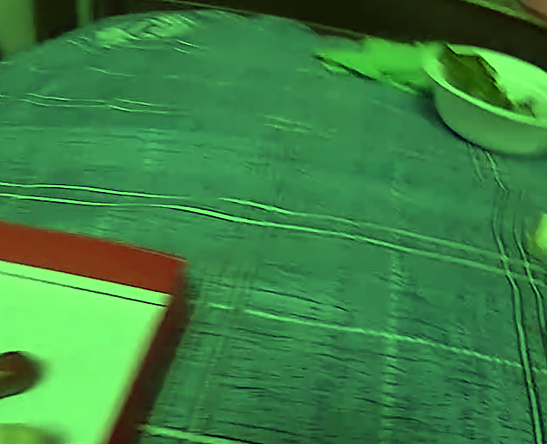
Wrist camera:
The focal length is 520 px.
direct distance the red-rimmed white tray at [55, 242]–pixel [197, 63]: 33 centimeters
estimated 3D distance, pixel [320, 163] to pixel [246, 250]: 11 centimeters
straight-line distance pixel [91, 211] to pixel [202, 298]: 10 centimeters
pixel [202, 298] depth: 23 centimeters
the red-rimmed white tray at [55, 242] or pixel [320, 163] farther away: pixel [320, 163]
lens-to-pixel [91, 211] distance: 28 centimeters
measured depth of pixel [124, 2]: 108 centimeters
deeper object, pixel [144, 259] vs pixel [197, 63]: pixel [197, 63]
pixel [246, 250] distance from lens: 26 centimeters
